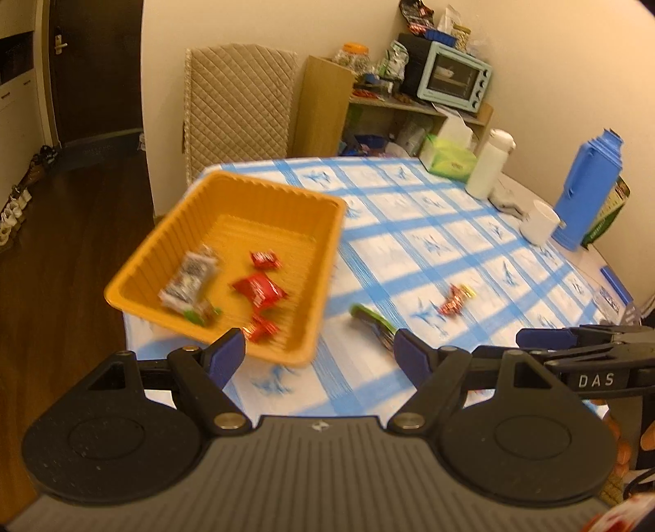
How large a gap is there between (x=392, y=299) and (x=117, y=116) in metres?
2.916

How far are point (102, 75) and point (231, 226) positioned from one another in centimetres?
271.5

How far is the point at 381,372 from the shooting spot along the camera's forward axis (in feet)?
1.057

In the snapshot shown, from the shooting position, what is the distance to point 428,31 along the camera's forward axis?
1.027 metres

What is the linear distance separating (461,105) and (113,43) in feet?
8.922

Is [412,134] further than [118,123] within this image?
No

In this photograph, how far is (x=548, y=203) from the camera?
44.99 inches

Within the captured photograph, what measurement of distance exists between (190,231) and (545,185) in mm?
1495

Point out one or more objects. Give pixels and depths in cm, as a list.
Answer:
- green tissue box (448, 157): 71.3 cm
- red-gold candy (454, 301): 40.2 cm
- silver packet (188, 282): 33.5 cm
- white mug (540, 223): 56.5 cm
- blue checked cloth (429, 228): 55.2 cm
- white bottle (489, 163): 64.0 cm

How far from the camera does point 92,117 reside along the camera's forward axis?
79.39 inches

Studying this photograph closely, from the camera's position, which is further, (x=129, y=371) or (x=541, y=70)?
(x=541, y=70)

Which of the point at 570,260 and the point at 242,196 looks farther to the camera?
the point at 570,260

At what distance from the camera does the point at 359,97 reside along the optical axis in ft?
3.396

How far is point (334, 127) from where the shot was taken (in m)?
1.122

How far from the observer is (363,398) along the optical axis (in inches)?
11.67

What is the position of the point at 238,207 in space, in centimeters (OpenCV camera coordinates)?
(-12.5, -8.0, 45.7)

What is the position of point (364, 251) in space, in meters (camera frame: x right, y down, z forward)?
(0.069, -0.012, 0.467)

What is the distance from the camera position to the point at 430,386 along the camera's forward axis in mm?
72
